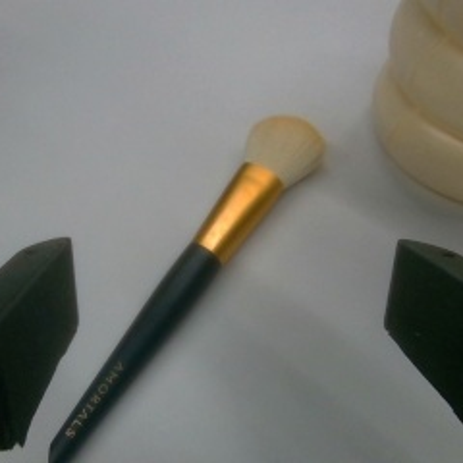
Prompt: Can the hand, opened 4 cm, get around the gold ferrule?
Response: yes

